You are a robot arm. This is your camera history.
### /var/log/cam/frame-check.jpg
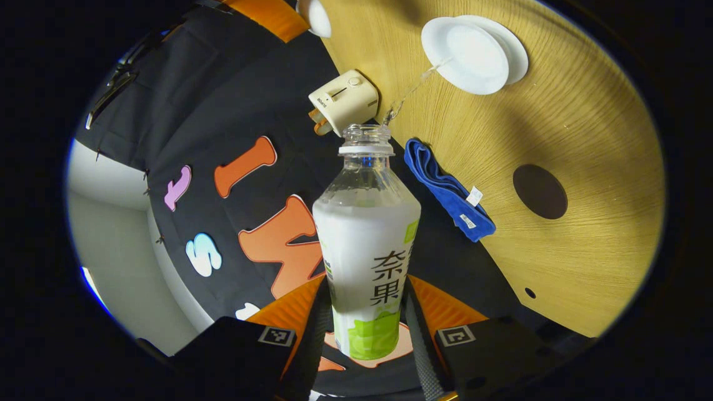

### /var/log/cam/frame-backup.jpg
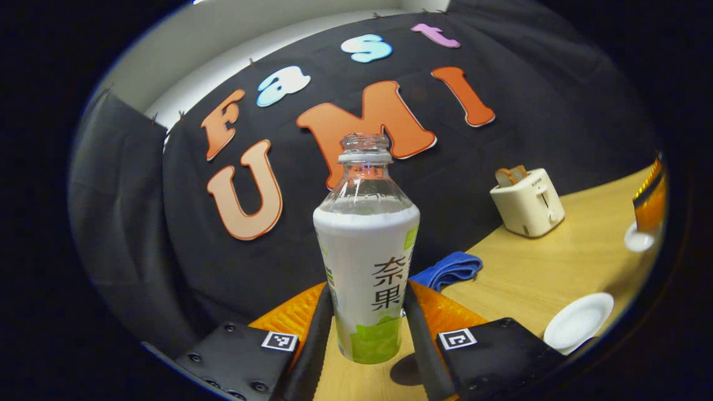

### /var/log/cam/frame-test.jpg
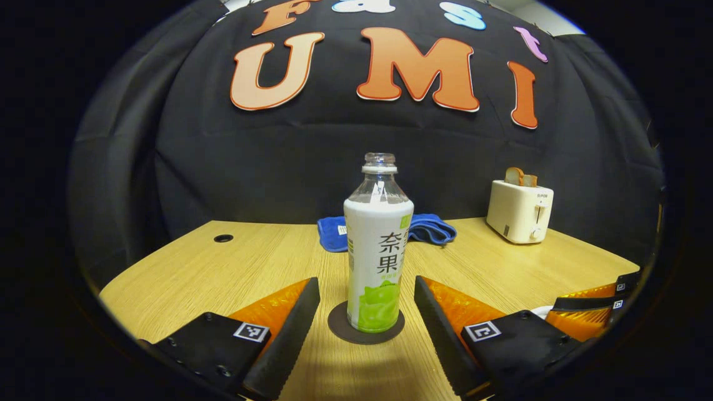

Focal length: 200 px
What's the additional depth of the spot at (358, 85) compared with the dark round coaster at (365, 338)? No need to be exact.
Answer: 28 centimeters farther.
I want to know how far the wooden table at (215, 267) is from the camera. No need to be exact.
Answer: Approximately 29 centimeters.
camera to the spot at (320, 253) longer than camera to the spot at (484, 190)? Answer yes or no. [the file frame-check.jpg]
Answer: Yes.
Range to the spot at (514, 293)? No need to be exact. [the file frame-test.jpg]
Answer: It's roughly 21 centimeters from the lens.
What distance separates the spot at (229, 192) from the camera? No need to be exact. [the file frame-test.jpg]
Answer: That's 52 centimeters.
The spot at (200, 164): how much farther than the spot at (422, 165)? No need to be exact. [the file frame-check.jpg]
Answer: The spot at (200, 164) is farther by 20 centimeters.
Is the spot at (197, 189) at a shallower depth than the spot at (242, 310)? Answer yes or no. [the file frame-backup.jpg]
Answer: No.
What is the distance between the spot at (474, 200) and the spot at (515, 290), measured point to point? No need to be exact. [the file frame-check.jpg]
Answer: About 44 centimeters, straight-line.
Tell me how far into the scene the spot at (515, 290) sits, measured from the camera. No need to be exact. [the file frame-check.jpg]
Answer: It's about 44 centimeters away.
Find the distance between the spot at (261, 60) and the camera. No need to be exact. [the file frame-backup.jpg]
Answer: The camera is 81 centimeters from the spot at (261, 60).
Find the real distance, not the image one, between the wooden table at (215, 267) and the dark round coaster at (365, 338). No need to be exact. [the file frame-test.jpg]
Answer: 31 centimeters or so.
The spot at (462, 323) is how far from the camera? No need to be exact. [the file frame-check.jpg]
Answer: About 7 centimeters from the camera.
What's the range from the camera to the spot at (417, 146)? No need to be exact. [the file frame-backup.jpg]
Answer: 55 centimeters from the camera.
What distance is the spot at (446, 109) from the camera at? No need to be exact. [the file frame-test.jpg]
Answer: Around 46 centimeters.
